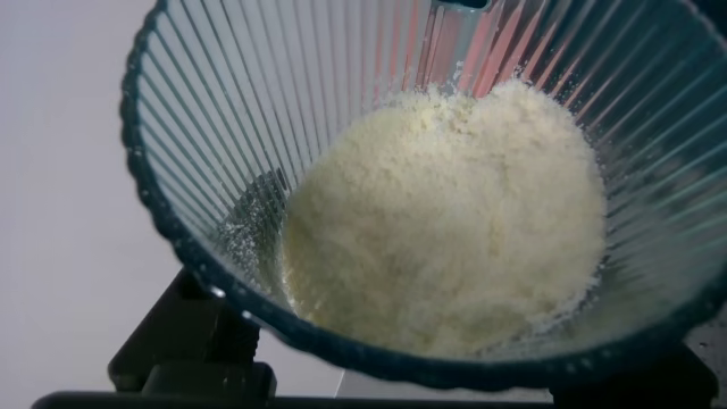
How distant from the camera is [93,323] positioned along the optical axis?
0.925ft

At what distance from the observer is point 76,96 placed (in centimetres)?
31.0

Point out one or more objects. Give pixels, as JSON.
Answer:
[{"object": "ribbed cup", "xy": [205, 169]}]

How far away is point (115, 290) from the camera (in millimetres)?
286
